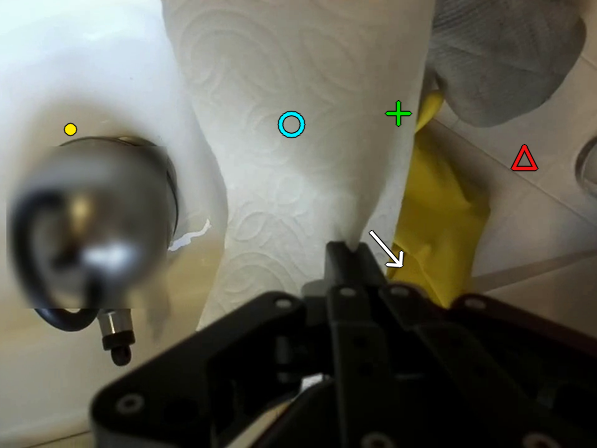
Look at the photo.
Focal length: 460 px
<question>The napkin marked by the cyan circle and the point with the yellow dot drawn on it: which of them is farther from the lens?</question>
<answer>point with the yellow dot drawn on it</answer>
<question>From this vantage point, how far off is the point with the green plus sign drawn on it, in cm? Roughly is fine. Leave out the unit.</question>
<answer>17</answer>
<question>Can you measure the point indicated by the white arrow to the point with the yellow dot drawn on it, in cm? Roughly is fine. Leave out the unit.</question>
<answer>42</answer>
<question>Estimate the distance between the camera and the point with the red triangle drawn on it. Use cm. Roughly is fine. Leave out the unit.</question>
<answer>45</answer>
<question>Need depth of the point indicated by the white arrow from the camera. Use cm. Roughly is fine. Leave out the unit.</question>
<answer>46</answer>
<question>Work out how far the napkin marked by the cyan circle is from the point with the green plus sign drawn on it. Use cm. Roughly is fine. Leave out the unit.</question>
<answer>4</answer>
